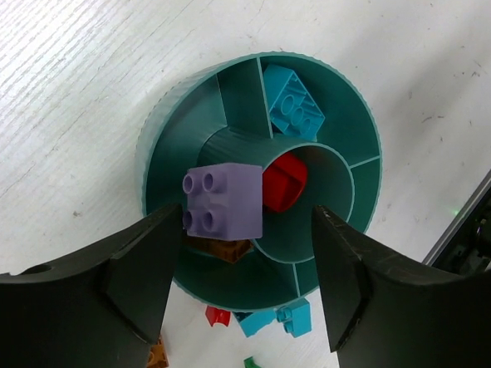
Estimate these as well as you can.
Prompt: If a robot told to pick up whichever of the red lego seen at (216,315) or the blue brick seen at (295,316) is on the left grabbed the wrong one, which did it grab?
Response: The blue brick

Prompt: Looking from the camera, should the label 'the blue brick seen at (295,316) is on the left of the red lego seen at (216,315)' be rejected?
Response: Yes

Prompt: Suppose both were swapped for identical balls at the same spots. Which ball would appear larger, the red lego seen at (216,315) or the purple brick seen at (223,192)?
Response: The purple brick

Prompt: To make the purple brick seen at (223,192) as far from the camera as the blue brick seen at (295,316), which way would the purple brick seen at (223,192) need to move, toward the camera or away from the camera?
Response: Away from the camera

